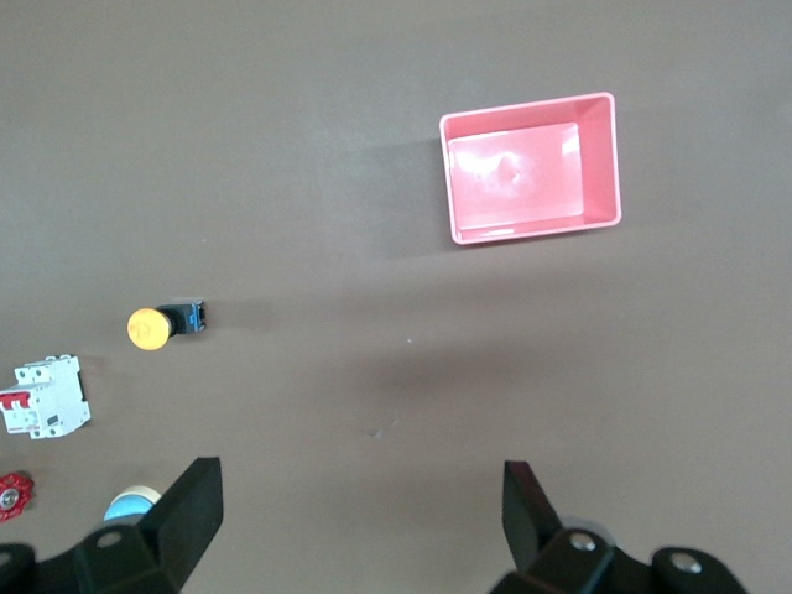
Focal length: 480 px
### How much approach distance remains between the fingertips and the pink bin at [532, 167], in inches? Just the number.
12.8

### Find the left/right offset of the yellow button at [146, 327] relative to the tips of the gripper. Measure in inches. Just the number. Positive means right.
-8.5

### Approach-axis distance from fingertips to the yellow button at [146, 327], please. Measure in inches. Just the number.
10.6

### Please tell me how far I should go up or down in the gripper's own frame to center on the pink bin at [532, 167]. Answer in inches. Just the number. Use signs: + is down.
-6.0

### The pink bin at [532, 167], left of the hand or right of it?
right

